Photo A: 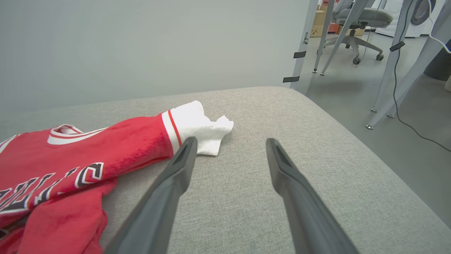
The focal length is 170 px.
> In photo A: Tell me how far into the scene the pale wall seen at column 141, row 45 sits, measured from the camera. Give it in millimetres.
about 533 millimetres
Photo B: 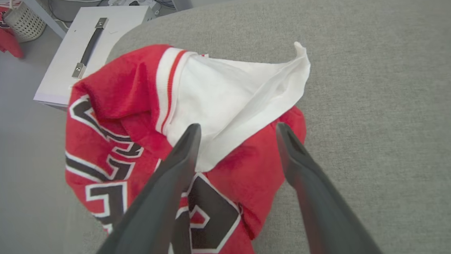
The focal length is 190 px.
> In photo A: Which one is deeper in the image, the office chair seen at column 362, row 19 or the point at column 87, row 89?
the office chair seen at column 362, row 19
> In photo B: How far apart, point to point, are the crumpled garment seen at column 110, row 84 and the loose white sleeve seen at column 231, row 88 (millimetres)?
about 79 millimetres
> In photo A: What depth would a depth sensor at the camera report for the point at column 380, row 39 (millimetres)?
about 2387 millimetres
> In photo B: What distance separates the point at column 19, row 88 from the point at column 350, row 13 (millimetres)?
about 1206 millimetres
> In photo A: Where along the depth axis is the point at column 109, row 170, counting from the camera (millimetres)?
about 187 millimetres
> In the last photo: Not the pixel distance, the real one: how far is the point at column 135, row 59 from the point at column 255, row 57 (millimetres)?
about 119 millimetres
